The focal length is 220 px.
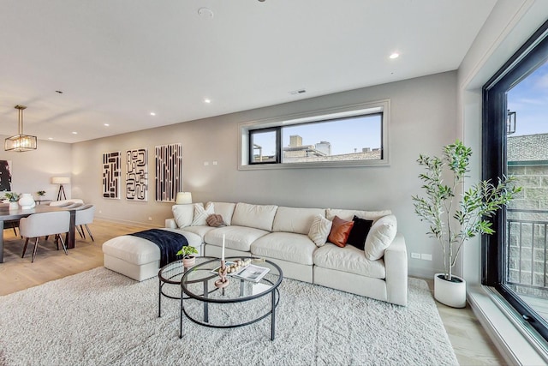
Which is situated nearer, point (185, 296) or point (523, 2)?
point (523, 2)

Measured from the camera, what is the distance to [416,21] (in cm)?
201

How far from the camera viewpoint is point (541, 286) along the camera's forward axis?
179 centimetres

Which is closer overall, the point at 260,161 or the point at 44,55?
the point at 44,55

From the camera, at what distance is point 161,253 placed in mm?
2896

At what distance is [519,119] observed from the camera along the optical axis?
201cm

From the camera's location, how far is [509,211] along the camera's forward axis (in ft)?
7.12

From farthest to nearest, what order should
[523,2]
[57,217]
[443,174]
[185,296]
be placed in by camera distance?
1. [57,217]
2. [443,174]
3. [185,296]
4. [523,2]

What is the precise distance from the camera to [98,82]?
3.24 metres

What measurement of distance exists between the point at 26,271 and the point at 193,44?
3824 mm

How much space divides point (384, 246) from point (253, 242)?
5.54 ft

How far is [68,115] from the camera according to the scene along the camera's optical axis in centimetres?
477

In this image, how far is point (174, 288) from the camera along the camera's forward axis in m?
2.57

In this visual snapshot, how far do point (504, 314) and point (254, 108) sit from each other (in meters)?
4.28

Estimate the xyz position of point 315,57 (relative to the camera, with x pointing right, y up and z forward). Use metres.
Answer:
(0.49, 1.47, 2.61)

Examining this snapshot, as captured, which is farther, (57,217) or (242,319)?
(57,217)

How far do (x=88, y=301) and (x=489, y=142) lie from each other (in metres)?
4.58

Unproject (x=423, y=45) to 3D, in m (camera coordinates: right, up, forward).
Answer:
(1.59, 1.46, 2.35)

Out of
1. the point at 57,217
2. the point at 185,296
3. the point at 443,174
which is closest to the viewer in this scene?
the point at 185,296

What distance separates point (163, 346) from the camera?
169 cm

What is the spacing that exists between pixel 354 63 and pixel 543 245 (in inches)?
97.3

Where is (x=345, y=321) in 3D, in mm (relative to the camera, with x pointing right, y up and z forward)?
(647, -1255, 2006)

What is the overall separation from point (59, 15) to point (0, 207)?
4.78 metres
